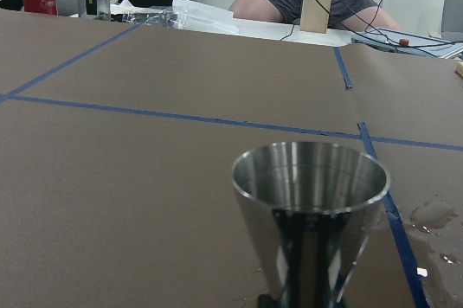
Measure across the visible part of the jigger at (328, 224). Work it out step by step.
Physical size ≈ 5.3 cm
Edges: (247, 224), (374, 224)
Size in the image = 374 - 247 = 127 px
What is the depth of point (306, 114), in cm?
48.5
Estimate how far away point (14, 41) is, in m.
0.64
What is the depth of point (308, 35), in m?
1.34
